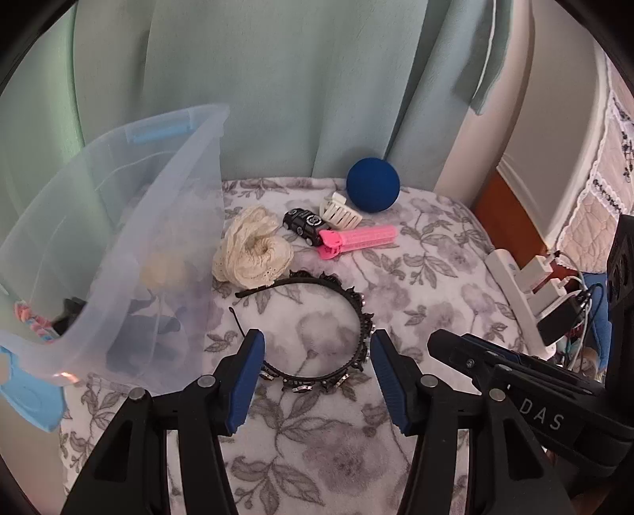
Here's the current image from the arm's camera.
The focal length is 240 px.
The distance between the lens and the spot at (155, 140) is 23 centimetres.
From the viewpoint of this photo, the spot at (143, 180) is 27 centimetres away.
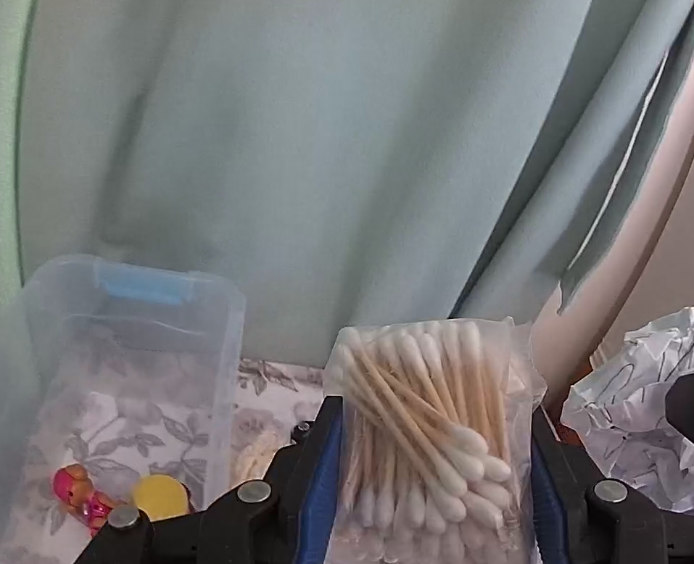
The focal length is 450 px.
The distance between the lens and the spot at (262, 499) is 8 centimetres.
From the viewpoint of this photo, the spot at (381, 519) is 9 centimetres away.
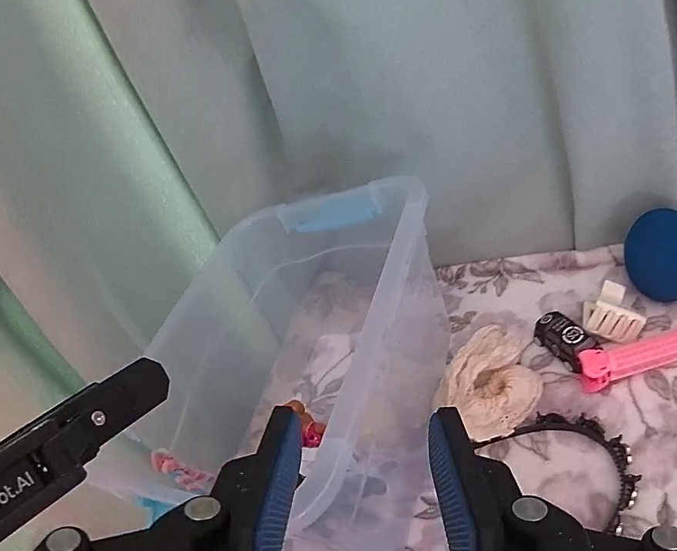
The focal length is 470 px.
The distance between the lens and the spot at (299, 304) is 52 centimetres.
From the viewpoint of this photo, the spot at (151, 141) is 44 centimetres away.
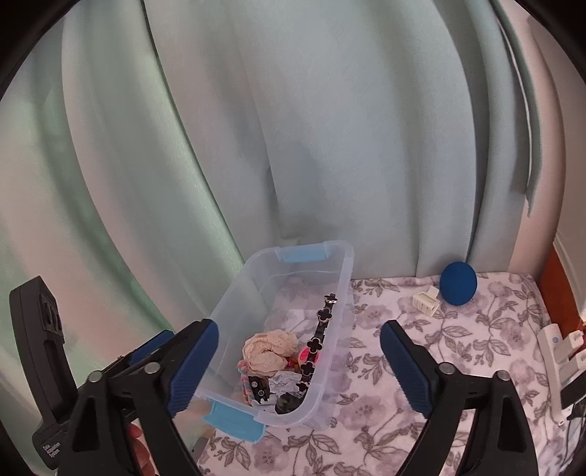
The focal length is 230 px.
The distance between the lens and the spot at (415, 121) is 25 centimetres.
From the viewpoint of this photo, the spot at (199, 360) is 8 centimetres away.
